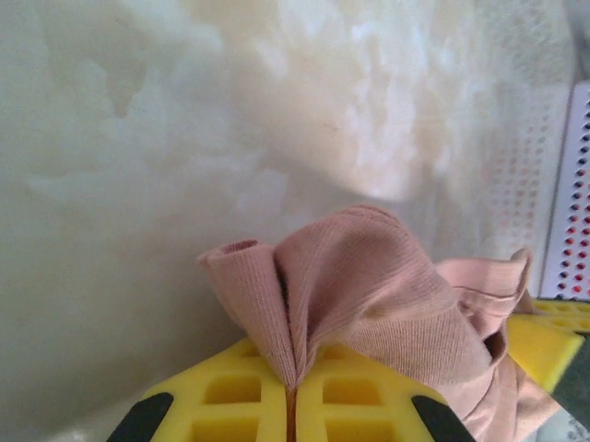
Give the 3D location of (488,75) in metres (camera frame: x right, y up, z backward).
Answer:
(0.135, 0.100, -0.242)

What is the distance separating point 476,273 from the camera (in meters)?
0.17

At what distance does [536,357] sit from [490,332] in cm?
3.4

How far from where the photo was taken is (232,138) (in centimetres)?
10.2

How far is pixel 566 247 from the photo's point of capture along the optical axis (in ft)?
1.52

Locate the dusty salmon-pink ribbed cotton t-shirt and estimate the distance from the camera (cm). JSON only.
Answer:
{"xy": [369, 285], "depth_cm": 8.5}

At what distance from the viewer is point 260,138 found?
0.11 metres

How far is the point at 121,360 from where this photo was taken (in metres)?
0.09

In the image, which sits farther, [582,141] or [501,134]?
[582,141]

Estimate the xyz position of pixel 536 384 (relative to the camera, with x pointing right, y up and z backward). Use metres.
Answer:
(0.139, -0.090, -0.202)

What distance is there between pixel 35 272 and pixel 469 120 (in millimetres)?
239

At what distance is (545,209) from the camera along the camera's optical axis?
44.1cm

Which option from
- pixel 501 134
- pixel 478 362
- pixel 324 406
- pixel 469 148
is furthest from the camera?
pixel 501 134

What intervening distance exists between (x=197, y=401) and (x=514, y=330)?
0.19 m

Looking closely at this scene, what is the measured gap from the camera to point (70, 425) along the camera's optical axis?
0.08m

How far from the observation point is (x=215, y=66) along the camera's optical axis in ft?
0.31

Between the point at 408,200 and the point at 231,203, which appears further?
the point at 408,200

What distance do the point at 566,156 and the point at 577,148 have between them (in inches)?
0.54
